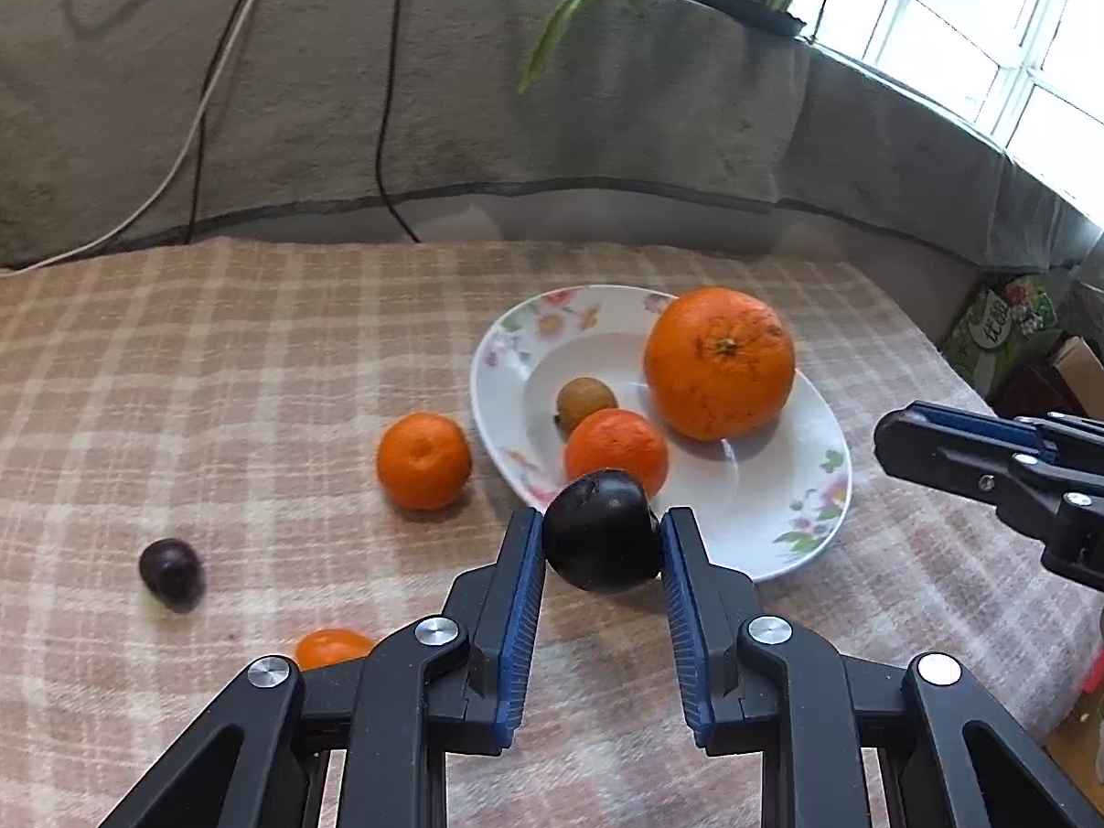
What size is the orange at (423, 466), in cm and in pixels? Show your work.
Actual size ≈ 3.6 cm
Edge pixels: (423, 412), (423, 510)
Apparent size = 510 − 412 = 98 px
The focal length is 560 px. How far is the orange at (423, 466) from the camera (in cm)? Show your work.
Distance = focal length × actual size / apparent size = 560 × 3.6 / 98 = 20.6 cm
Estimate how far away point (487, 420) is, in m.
0.211
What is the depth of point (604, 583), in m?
0.114
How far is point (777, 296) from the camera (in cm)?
43.0
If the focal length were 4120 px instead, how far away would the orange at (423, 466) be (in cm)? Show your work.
Distance = focal length × actual size / apparent size = 4120 × 3.6 / 98 = 151.3 cm
